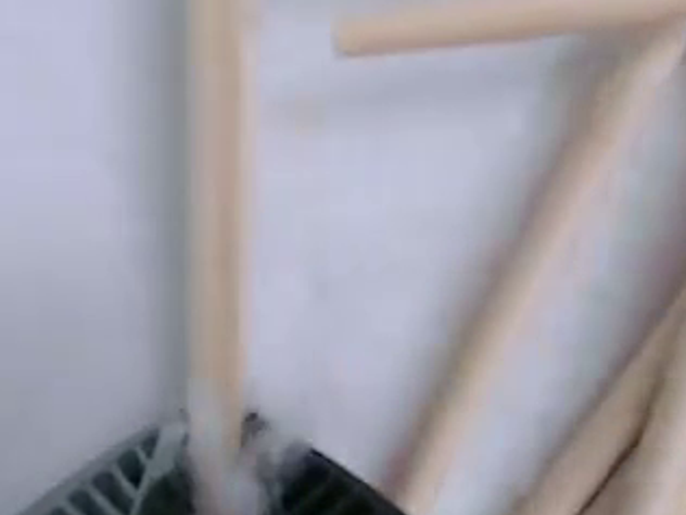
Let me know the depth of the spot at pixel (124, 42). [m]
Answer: Approximately 0.105 m.
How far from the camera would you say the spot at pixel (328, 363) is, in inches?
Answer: The camera is 4.6 in from the spot at pixel (328, 363).
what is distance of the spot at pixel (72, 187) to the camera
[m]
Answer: Roughly 0.109 m from the viewpoint.
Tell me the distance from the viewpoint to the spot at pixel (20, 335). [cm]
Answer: Close to 11.5 cm.
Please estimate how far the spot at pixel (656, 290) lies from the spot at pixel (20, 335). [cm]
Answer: That's roughly 7.4 cm.
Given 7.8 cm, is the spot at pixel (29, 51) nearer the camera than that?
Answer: no
